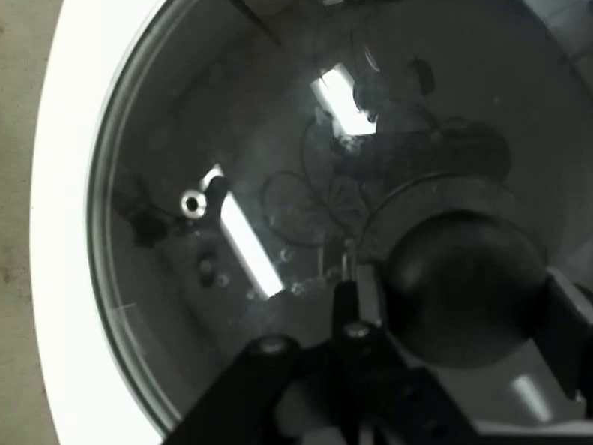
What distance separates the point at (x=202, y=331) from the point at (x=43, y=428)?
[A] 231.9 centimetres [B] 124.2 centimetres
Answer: B
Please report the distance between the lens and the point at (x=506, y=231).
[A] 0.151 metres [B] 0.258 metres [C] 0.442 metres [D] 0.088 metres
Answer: A
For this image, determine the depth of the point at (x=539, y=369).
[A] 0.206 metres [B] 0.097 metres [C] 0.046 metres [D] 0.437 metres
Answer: A
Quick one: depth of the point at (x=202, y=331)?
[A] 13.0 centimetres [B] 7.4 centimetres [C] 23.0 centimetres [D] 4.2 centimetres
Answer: C
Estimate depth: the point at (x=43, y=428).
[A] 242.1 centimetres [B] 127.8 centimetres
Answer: B
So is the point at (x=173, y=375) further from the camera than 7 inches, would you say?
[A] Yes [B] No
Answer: A
